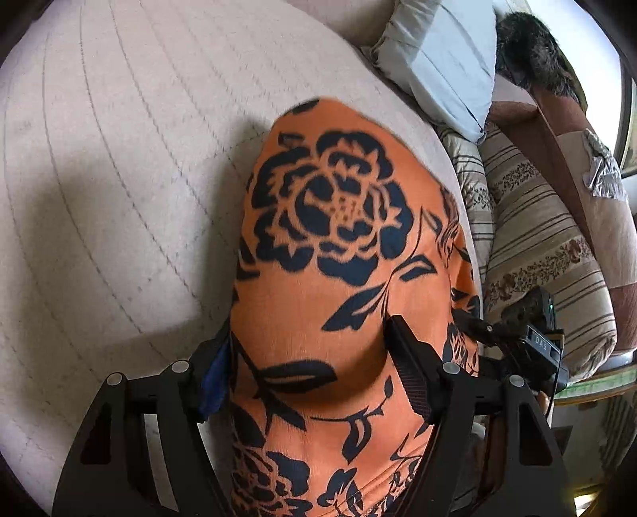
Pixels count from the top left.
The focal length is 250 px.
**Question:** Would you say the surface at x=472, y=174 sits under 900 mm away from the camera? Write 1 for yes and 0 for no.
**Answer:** 1

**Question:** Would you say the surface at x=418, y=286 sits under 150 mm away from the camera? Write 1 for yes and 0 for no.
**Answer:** 1

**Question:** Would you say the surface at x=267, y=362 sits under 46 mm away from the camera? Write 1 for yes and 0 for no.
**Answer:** 0

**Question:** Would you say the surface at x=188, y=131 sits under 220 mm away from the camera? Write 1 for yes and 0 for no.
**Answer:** 1

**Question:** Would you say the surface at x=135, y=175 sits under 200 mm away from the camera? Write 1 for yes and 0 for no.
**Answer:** 1

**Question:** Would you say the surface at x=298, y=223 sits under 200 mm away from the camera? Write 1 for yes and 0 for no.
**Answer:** 1

